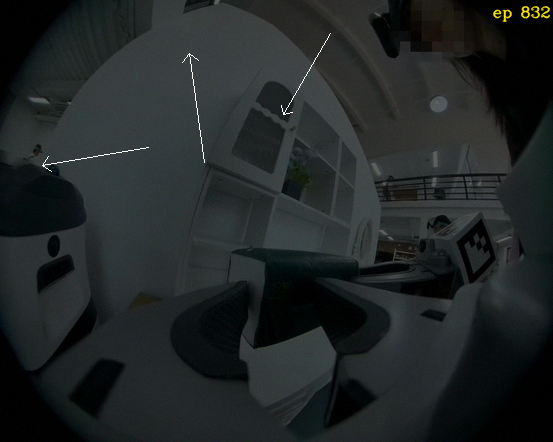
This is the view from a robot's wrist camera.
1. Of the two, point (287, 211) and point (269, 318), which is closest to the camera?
point (269, 318)
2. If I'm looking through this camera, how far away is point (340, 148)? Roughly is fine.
824mm
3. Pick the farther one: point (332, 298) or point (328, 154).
point (328, 154)
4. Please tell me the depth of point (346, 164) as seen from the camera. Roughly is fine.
1038mm
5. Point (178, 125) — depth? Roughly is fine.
445mm
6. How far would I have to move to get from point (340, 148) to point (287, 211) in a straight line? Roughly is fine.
614mm
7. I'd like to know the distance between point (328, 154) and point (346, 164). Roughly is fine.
290mm
